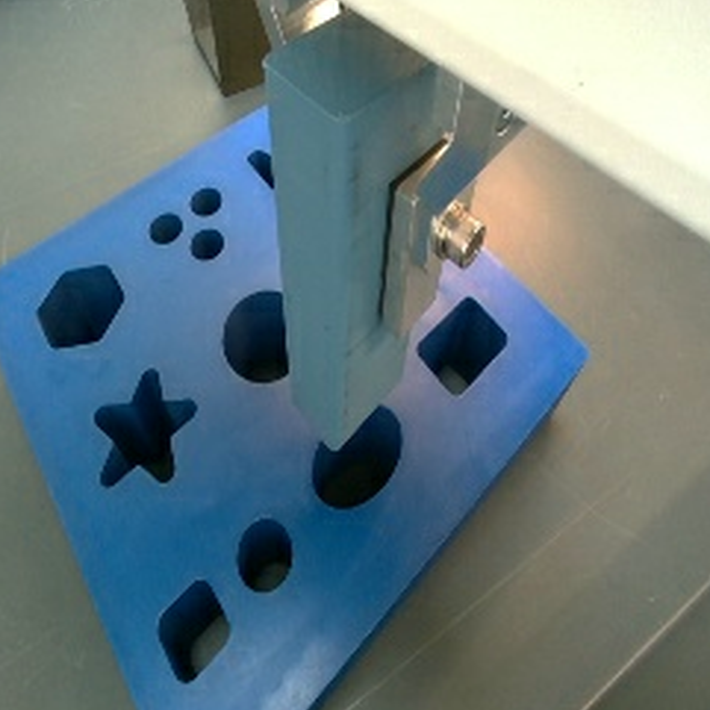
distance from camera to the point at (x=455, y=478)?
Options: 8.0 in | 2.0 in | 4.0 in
8.0 in
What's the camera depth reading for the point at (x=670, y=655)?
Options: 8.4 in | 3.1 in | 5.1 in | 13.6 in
8.4 in
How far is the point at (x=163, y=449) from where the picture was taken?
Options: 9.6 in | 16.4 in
9.6 in
